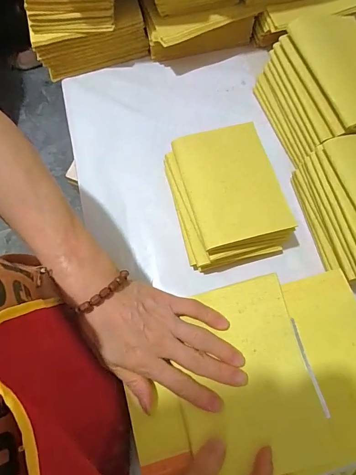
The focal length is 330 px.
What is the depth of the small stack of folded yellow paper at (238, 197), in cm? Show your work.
Edges: (211, 130), (246, 260)
Actual size ≈ 17.3 cm
Apparent size = √((246 − 211)² + (260 − 130)²) = 135 px
Distance from the camera = focal length × actual size ÷ apparent size = 330 × 17.3 ÷ 135 = 42.3 cm
